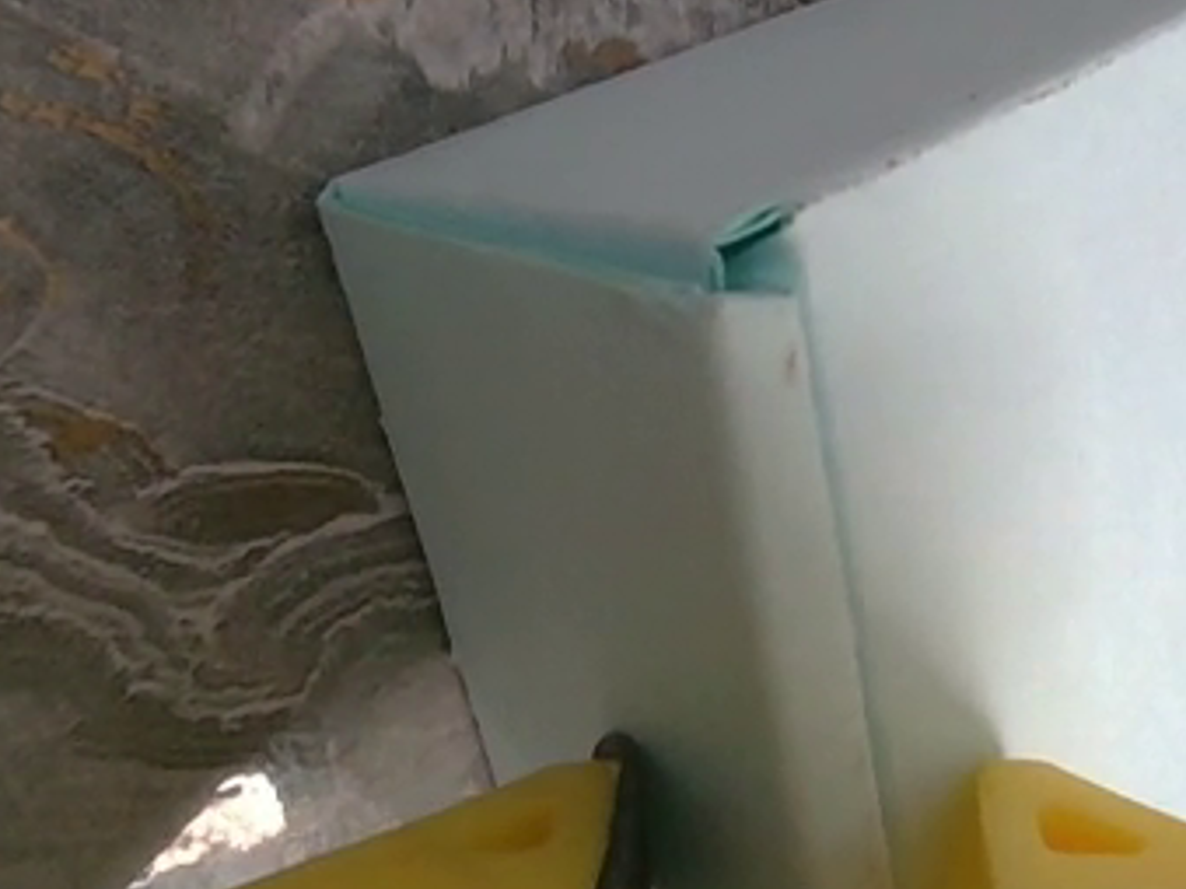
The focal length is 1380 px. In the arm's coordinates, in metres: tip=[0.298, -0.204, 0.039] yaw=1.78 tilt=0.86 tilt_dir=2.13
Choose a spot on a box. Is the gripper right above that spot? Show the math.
Box: pixel (1173, 292)
Where the gripper would land: (788, 844)
Error right in the image ≈ 0.029 m
Error up in the image ≈ 0.036 m
Image right, in the arm's axes = (cos(yaw), sin(yaw)) = (cos(1.78), sin(1.78)) = (-0.208, 0.978)
Image up, in the arm's axes = (-sin(yaw), cos(yaw)) = (-0.978, -0.208)
Move = error right × image right + error up × image up = 0.029 × (-0.208, 0.978) + 0.036 × (-0.978, -0.208) = (-0.041, 0.021) m
New position = tip + move = (0.298, -0.204) + (-0.041, 0.021) = (0.257, -0.183) m
Distance to move = √((-0.041)² + 0.021²) = 0.046 m
Lined up (within 0.02 m)? 0.046 ≥ 0.02, so no
